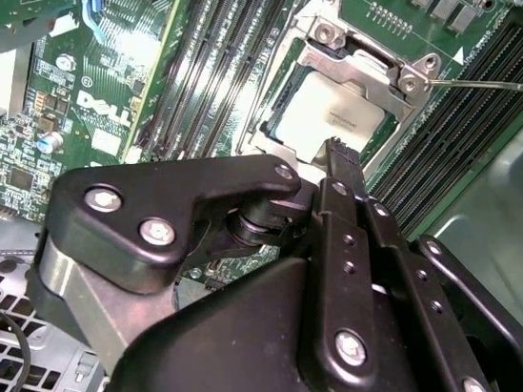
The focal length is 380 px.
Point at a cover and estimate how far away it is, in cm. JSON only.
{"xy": [364, 64], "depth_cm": 16.3}
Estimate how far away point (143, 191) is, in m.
0.079
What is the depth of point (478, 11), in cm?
16.3
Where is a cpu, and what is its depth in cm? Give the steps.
Position in the image: (323, 114)
Opposite edges: (291, 100), (363, 148)
Apparent size = √((363 - 291)² + (148 - 100)²) = 87 px
True size ≈ 4.3 cm
Depth = focal length × true size / apparent size = 380 × 4.3 / 87 = 18.8 cm
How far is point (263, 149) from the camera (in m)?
0.193
